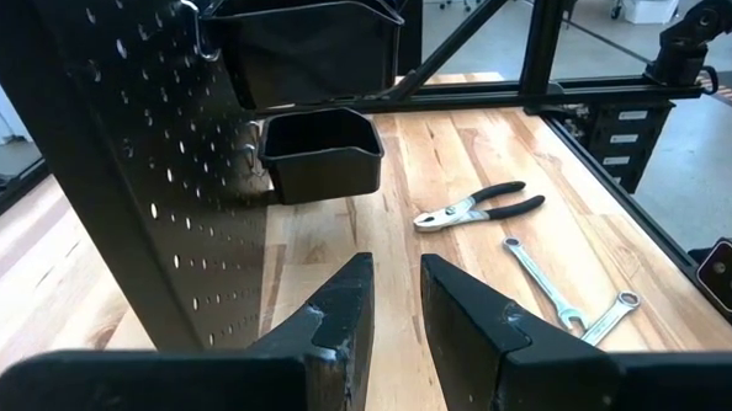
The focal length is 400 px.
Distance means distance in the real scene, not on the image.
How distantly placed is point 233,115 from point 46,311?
0.775 feet

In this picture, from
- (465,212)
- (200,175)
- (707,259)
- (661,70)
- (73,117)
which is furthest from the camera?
(661,70)

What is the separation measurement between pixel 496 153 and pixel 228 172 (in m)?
0.370

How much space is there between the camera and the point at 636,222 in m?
0.397

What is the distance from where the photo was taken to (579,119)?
2.074ft

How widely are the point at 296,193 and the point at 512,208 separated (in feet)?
0.721

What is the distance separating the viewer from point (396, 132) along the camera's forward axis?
579mm

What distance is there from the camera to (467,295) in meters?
0.079

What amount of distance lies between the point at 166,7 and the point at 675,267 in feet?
1.382

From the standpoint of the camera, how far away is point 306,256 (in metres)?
0.380

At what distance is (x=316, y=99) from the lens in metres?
0.241

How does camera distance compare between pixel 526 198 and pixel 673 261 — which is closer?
pixel 673 261

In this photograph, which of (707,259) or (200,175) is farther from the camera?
(707,259)

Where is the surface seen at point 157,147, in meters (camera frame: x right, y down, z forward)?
(-0.078, -0.022, 0.148)

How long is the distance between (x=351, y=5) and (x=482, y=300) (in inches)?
7.16

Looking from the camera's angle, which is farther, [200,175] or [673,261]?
[673,261]

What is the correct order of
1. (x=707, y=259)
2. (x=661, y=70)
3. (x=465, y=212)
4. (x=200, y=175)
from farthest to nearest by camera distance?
1. (x=661, y=70)
2. (x=465, y=212)
3. (x=707, y=259)
4. (x=200, y=175)

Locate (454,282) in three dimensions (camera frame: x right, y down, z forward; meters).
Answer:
(0.019, 0.017, 0.086)

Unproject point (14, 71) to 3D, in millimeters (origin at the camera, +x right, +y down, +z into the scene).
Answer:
(-87, -33, 98)

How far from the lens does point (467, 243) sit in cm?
38.5

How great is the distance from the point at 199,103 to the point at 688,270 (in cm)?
40.3

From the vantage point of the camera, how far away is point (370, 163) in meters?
0.346

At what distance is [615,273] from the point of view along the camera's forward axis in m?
0.344
